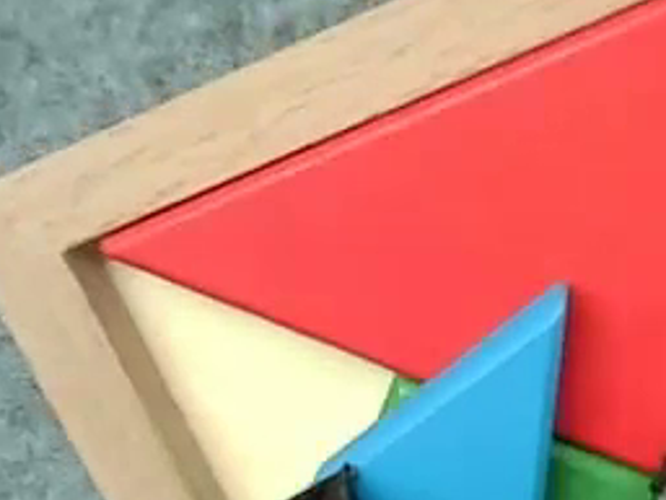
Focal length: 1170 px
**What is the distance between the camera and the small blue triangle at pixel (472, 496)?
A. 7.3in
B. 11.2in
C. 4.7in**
C

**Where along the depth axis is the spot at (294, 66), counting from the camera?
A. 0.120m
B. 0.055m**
A

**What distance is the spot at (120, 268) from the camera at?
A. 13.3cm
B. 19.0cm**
A

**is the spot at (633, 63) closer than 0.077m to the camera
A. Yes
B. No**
B

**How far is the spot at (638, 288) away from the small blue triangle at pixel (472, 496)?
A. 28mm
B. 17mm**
A

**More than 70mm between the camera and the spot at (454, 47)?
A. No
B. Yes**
B

